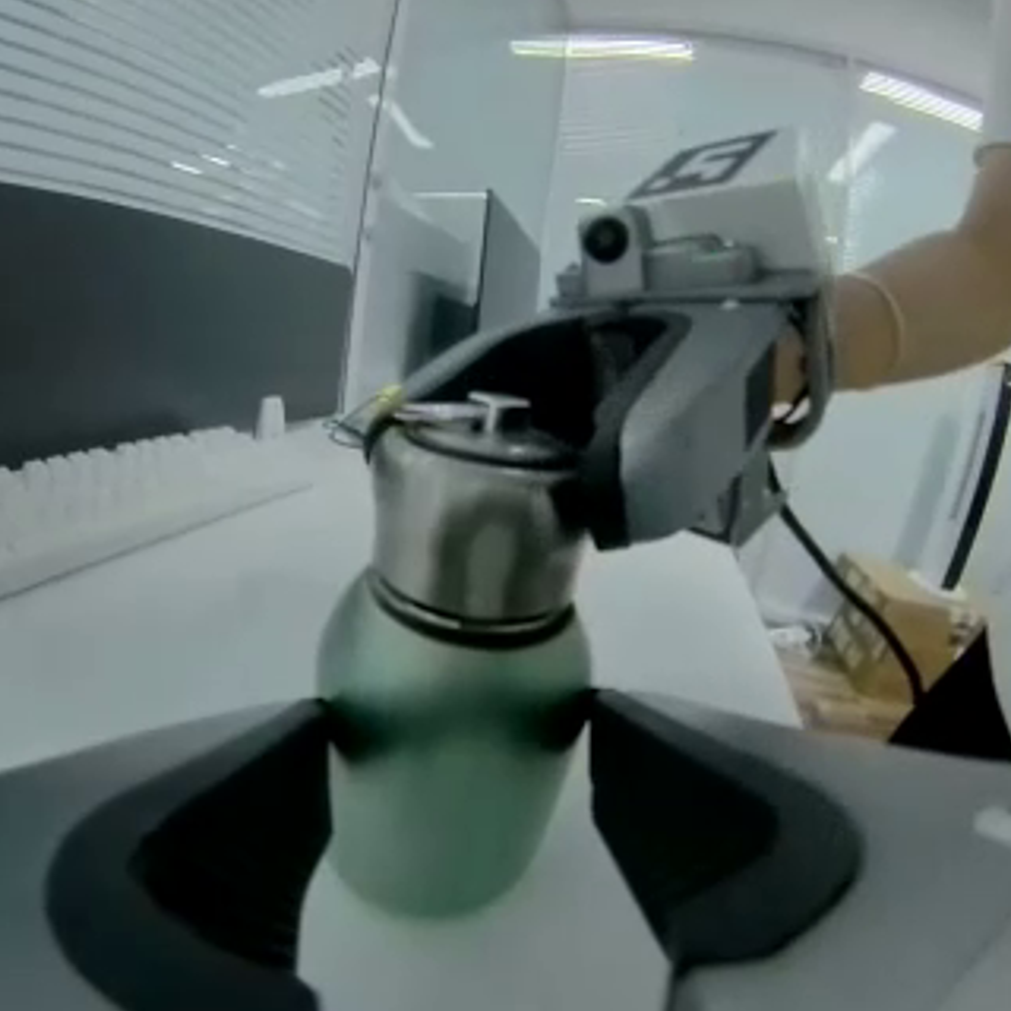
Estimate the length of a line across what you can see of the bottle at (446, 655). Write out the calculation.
True size ~ 5.4 cm
Edges: (320, 655), (589, 655)
Apparent size = 589 - 320 = 269 px
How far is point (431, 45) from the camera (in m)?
0.78
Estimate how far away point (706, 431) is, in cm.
8.8
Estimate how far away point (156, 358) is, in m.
0.43
